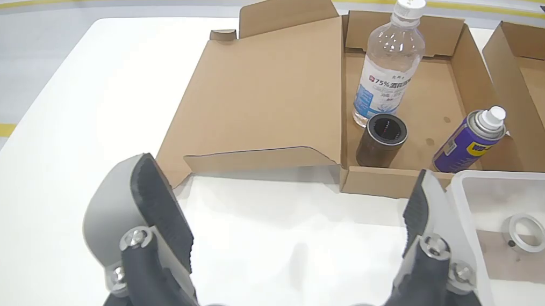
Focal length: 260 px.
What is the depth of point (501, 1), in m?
1.99
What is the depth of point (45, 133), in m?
0.42
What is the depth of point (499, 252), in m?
0.30
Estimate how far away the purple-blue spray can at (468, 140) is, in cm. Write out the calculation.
Actual size ≈ 4.4 cm
Edge pixels: (457, 127), (482, 155)
Apparent size = √((482 − 457)² + (155 − 127)²) = 38 px
Distance from the camera = focal length × actual size / apparent size = 260 × 4.4 / 38 = 30.1 cm
